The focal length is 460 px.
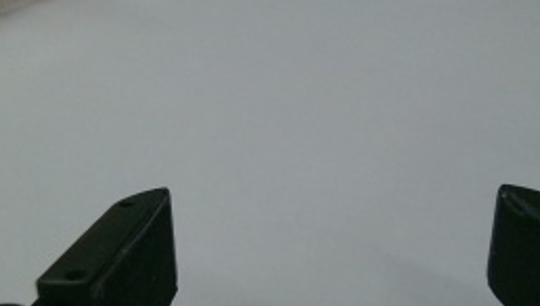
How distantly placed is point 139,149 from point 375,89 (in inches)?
5.17

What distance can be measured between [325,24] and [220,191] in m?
0.18

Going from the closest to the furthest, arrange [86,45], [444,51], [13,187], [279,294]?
1. [279,294]
2. [13,187]
3. [444,51]
4. [86,45]

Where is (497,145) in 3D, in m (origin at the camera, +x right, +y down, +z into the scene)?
(0.108, -0.003, 0.210)

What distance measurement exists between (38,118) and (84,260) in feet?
0.70

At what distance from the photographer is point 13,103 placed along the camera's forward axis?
27.1cm

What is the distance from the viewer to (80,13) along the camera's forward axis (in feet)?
1.22

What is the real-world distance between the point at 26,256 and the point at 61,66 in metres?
0.16

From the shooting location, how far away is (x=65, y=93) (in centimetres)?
27.6

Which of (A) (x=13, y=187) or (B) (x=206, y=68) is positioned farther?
(B) (x=206, y=68)

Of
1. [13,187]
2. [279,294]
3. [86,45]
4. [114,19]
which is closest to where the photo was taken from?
[279,294]

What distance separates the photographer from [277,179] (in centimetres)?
20.2

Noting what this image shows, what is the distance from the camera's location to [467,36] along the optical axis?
298 millimetres

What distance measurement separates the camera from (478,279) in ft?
0.50

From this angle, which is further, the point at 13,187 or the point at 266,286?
the point at 13,187

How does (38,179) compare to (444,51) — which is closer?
(38,179)

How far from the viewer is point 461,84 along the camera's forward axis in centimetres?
25.3

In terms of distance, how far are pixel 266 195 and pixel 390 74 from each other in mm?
121

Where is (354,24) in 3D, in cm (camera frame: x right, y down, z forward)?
(6.0, -9.1, 32.5)

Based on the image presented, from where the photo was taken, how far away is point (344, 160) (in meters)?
0.21

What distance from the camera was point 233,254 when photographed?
171mm

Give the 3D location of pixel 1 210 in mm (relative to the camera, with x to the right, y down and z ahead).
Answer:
(-116, 25, 200)

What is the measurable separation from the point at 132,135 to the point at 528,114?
0.664 ft
